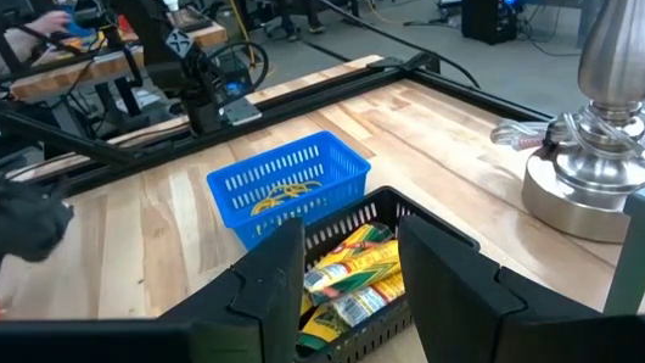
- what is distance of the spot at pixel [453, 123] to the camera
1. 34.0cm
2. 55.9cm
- 2
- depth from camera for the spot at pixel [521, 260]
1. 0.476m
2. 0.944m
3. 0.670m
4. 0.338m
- 4
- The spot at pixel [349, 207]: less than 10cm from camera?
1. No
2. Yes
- 1
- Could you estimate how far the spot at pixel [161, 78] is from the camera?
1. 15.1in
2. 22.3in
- 2
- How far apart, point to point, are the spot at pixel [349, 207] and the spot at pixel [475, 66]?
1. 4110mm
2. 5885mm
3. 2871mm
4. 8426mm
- 3
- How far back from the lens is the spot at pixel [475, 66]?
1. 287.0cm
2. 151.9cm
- 1
